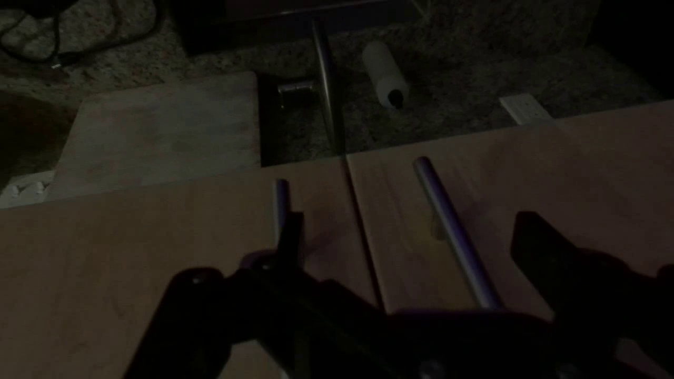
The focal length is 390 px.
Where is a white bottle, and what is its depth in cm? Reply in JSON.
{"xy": [384, 74], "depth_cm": 75.6}
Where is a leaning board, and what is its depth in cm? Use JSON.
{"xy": [164, 132], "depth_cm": 74.4}
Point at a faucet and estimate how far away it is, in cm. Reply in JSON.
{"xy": [326, 79], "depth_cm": 53.7}
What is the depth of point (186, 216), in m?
0.263
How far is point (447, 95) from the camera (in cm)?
84.6
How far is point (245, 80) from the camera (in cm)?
82.3
